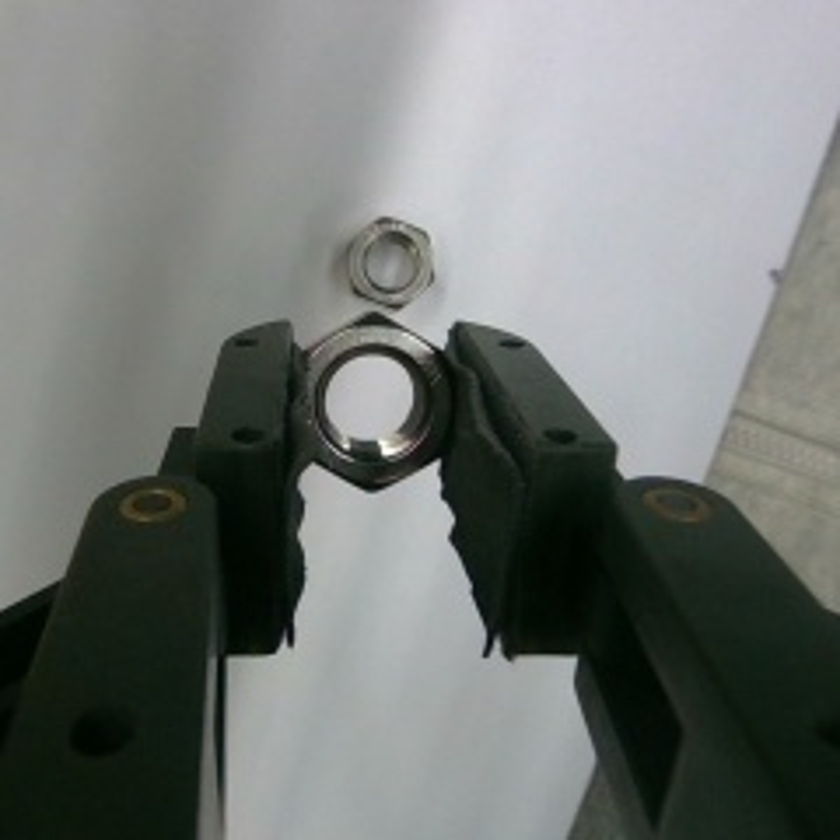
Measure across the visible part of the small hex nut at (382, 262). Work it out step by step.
Actual size ≈ 2.1 cm
Endpoints: (348, 262), (432, 262)
Size in pixels = 432 − 348 = 84 px
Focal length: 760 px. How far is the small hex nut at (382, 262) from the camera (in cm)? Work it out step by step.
Depth = focal length × actual size / size in pixels = 760 × 2.1 / 84 = 19.0 cm
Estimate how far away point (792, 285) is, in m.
0.24
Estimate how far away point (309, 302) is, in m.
0.20
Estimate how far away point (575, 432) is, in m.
0.08
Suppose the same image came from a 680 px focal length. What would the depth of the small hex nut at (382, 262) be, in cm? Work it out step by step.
Depth = focal length × actual size / size in pixels = 680 × 2.1 / 84 = 17.0 cm
